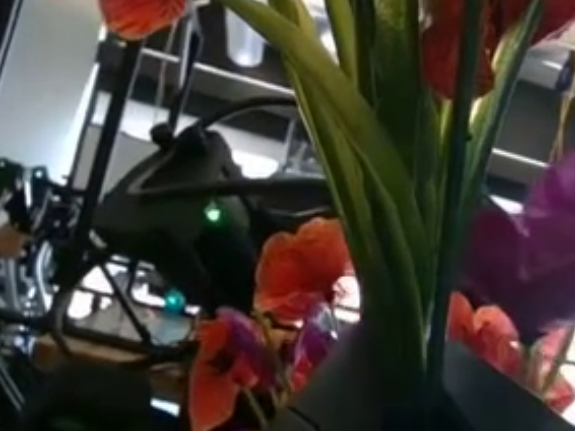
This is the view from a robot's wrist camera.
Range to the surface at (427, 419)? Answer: 8.1 centimetres
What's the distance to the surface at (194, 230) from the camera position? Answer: 31.6 centimetres
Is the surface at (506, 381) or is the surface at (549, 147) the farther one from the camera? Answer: The surface at (549, 147)
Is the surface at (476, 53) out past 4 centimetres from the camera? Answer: Yes
